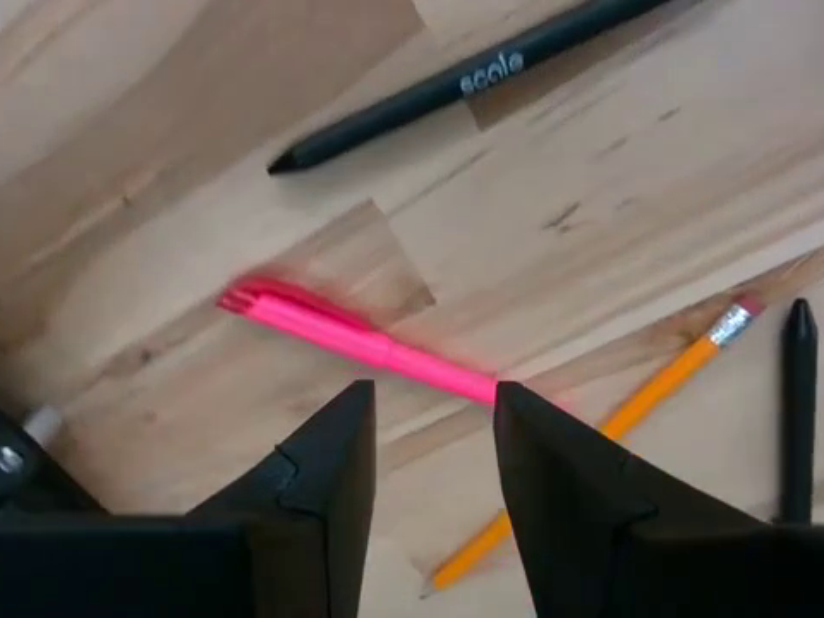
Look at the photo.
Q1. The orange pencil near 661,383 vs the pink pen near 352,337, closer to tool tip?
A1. The pink pen.

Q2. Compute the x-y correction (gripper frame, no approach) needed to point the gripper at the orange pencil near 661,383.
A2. 3.4 inches to the right, 1.4 inches down.

